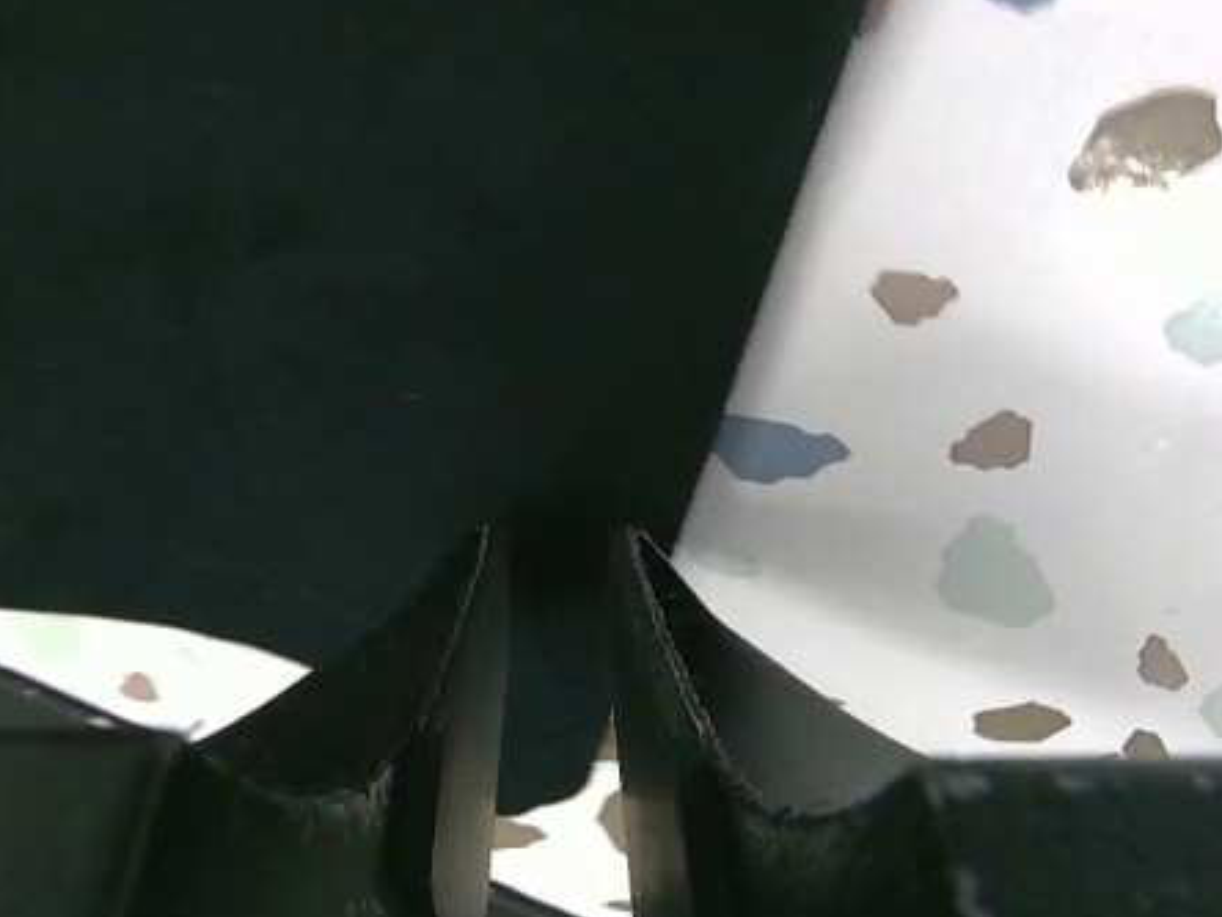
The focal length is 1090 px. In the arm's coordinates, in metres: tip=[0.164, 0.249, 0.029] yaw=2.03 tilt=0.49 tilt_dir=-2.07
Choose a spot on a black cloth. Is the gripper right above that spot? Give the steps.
Black cloth: pixel (232, 172)
Going straight down, the gripper lands at: (589, 490)
Offset right in the picture ≈ -0.053 m
Offset up in the picture ≈ 0.045 m
Picture right, in the arm's axes = (cos(yaw), sin(yaw)) = (cos(2.03), sin(2.03)) = (-0.443, 0.896)
Picture up, in the arm's axes = (-sin(yaw), cos(yaw)) = (-0.896, -0.443)
Move = offset right × picture right + offset up × picture up = -0.053 × (-0.443, 0.896) + 0.045 × (-0.896, -0.443) = (-0.017, -0.067) m
Target = tip + move = (0.164, 0.249) + (-0.017, -0.067) = (0.147, 0.182) m
Distance to move = √((-0.017)² + (-0.067)²) = 0.069 m
Lined up (within 0.02 m)? 0.069 ≥ 0.02, so no
